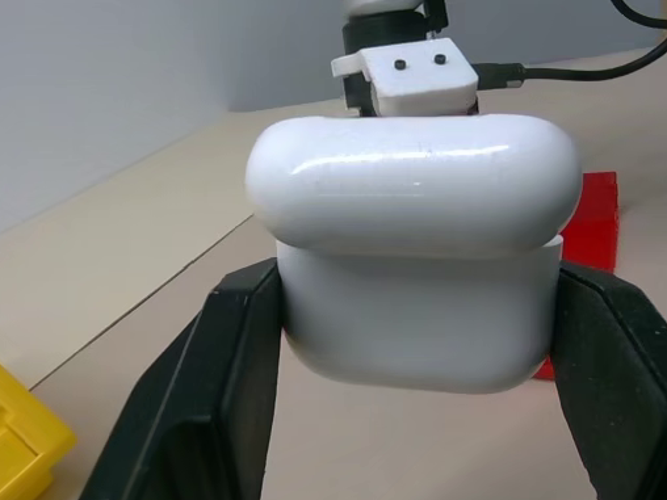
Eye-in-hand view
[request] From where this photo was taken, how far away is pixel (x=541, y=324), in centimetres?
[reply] 8.6
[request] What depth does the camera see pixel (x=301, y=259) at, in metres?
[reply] 0.089
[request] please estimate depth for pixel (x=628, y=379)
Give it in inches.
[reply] 2.6
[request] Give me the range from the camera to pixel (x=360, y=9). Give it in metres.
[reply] 0.274
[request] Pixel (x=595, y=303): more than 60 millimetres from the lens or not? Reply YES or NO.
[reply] YES
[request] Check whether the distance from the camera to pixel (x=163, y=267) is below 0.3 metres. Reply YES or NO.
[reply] NO
